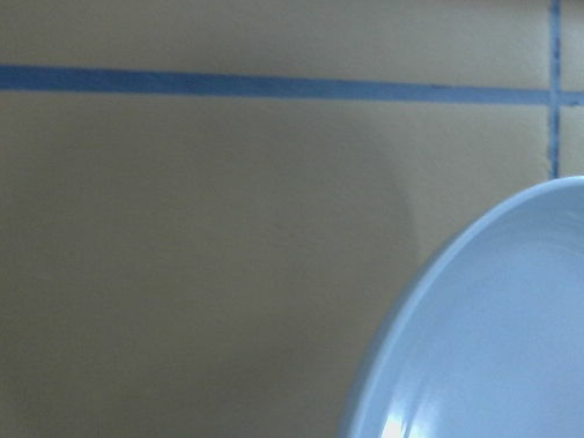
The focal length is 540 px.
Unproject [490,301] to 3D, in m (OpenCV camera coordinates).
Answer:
(0.072, 0.030, 0.194)

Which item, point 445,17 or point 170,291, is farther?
point 445,17

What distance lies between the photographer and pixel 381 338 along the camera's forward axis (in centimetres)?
16.3

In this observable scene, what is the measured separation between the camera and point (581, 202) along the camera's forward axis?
195 millimetres

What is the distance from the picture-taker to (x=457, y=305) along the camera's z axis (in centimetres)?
18.8

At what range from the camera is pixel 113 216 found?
0.664 feet

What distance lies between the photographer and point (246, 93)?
227mm

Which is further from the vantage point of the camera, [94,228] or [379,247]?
[379,247]

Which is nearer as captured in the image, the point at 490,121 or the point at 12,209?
the point at 12,209

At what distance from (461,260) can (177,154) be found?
0.115 m

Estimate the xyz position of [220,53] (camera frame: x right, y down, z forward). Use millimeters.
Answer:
(-29, -67, 221)

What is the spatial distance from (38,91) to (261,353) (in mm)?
136

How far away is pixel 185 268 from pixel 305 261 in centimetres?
5.6

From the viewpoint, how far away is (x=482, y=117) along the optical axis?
0.960 ft

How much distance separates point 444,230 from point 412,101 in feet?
0.226

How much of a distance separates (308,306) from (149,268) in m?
0.075

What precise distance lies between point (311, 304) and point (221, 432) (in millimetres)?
68

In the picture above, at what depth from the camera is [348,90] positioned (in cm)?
25.1

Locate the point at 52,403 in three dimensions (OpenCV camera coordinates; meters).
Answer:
(-0.087, 0.068, 0.194)

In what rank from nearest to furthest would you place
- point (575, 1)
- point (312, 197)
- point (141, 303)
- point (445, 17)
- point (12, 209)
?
point (12, 209)
point (141, 303)
point (312, 197)
point (445, 17)
point (575, 1)

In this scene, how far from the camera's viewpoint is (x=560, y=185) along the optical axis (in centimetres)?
18.4

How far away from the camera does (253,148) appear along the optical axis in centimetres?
22.9

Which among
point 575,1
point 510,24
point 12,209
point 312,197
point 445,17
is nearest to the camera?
point 12,209
